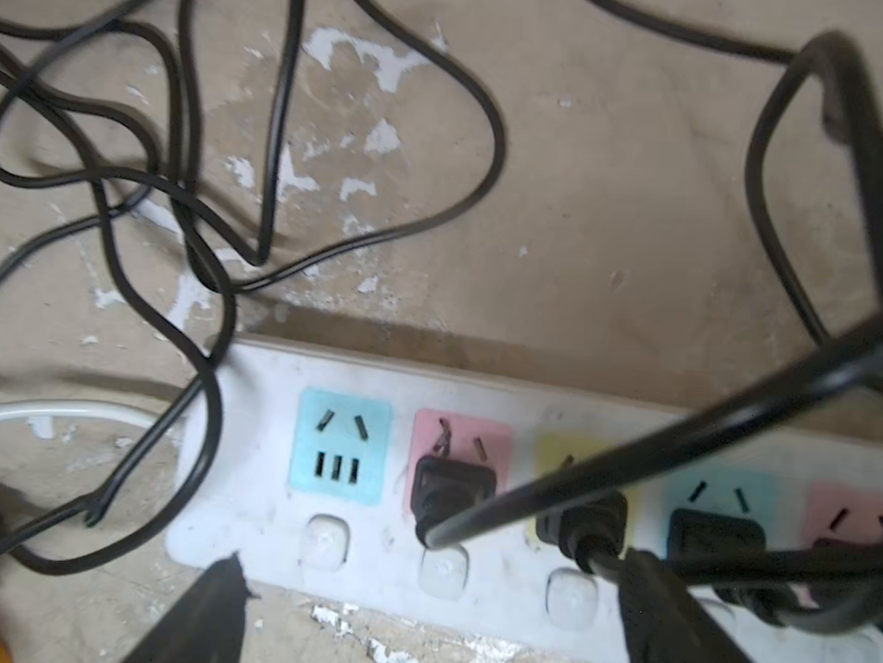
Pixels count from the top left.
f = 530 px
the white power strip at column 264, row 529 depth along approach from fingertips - 7 cm.
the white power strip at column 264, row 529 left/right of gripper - Left.
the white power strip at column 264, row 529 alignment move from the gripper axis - Left 6 cm, down 7 cm.
